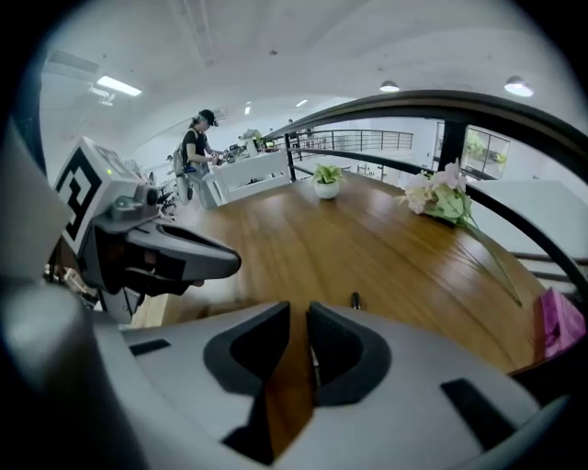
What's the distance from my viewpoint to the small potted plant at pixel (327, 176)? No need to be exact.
0.31 m
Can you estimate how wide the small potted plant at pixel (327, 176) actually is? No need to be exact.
0.06 m
